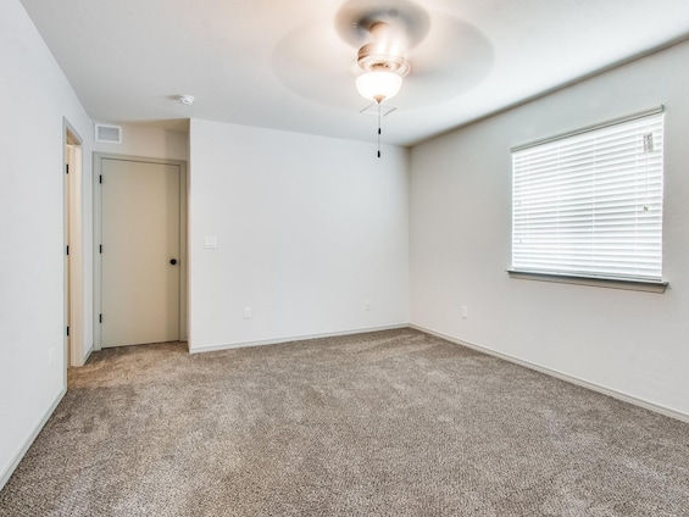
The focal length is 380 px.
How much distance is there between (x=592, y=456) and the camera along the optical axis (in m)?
2.13

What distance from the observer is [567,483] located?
6.18ft

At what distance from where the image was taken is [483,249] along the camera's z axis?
4.18 m

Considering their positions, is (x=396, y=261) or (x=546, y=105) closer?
(x=546, y=105)

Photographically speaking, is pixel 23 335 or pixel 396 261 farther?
pixel 396 261

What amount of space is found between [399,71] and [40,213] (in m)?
2.61

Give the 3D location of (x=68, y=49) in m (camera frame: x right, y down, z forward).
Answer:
(-1.92, -1.45, 2.66)

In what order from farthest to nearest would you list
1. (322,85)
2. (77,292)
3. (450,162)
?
(450,162)
(77,292)
(322,85)

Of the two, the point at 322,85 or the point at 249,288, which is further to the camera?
the point at 249,288

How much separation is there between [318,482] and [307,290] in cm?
299

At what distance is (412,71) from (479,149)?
160 cm

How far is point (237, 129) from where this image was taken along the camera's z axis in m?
4.35

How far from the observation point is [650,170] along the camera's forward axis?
2.72 metres

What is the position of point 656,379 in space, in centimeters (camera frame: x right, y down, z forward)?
(225, 87, 269)

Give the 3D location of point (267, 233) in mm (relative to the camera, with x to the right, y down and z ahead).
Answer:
(-920, -300, 4550)

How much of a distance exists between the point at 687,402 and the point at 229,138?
467 cm

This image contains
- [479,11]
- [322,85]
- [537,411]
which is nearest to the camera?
[479,11]

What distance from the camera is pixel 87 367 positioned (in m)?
3.72

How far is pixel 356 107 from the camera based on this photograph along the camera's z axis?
12.4 ft

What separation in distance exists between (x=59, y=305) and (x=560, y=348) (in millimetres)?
4157

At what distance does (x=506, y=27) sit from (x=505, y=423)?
256 cm

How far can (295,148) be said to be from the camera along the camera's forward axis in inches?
183

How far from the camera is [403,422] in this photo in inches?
100
